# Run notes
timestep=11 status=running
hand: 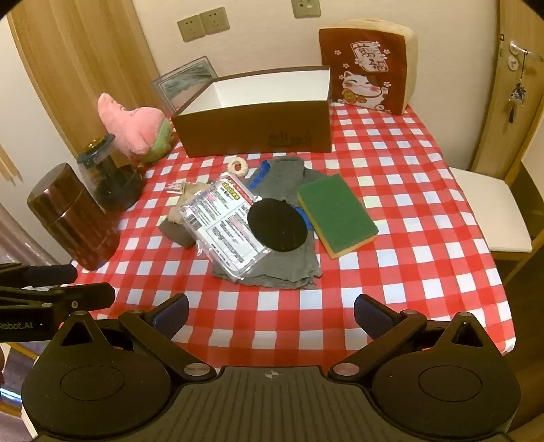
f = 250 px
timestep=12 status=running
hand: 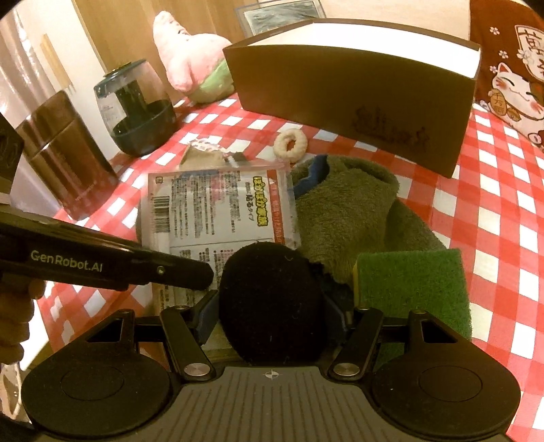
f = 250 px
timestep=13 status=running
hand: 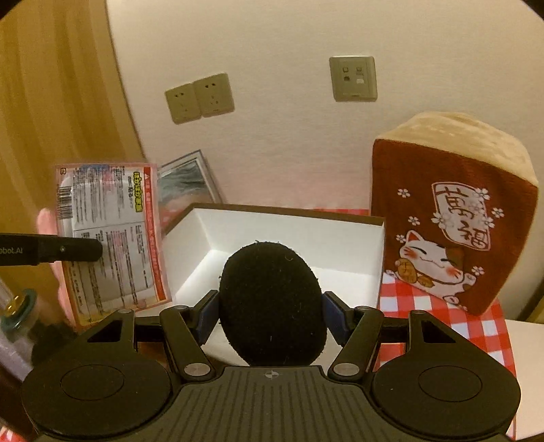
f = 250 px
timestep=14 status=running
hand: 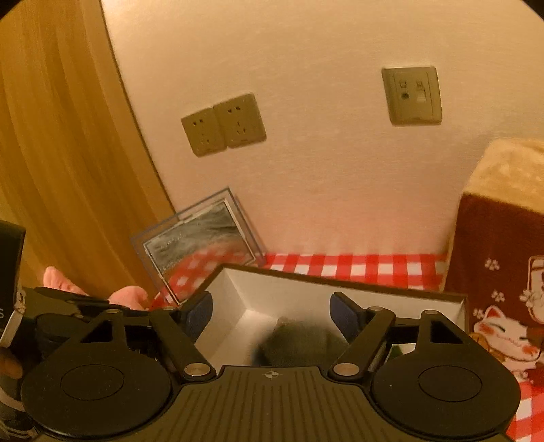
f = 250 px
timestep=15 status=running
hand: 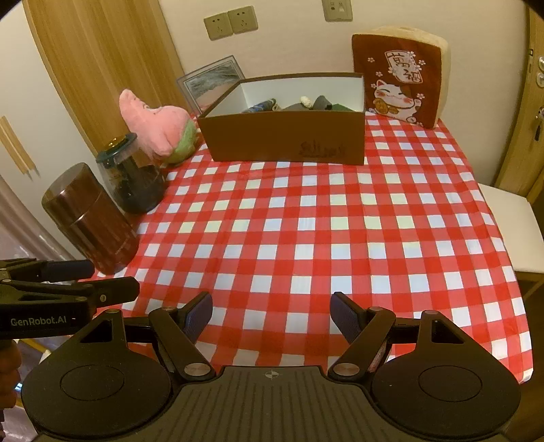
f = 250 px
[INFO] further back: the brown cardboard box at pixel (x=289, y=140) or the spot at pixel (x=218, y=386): the brown cardboard box at pixel (x=289, y=140)
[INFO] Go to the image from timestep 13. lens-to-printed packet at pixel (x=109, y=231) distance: 19 cm
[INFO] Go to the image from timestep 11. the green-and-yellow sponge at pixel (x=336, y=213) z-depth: 33 cm
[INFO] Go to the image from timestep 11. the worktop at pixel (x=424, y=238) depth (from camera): 32 cm
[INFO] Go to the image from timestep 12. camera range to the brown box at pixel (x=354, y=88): 23 cm
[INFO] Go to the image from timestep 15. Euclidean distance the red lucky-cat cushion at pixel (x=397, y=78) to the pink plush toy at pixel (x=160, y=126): 57 cm
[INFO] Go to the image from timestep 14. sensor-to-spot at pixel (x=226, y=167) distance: 49 cm
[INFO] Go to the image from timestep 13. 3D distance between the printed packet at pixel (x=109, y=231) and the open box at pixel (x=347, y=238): 31 cm
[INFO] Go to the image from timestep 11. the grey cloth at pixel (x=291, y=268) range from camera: 33 cm
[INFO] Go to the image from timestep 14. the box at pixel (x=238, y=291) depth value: 42 cm
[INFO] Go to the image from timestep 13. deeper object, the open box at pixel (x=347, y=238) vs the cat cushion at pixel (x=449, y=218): the open box
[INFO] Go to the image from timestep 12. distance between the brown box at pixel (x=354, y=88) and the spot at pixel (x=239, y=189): 17 cm
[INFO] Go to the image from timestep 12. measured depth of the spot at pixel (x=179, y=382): 5 cm
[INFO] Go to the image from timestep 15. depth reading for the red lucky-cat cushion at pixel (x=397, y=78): 46 cm
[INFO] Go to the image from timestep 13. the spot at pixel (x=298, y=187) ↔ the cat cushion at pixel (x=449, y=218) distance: 36 cm
